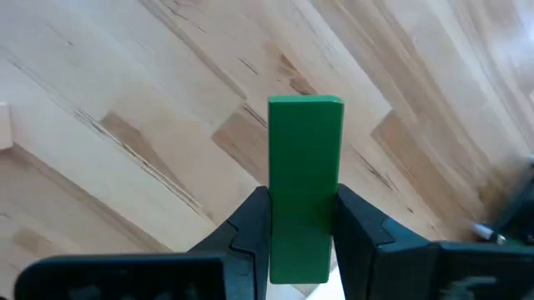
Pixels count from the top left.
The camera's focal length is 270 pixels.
A grasp on the green block at <304, 116> requires a jaw opening of about 2.3 centimeters.
The green block at <304, 116> sits 8.6 centimeters from the camera.
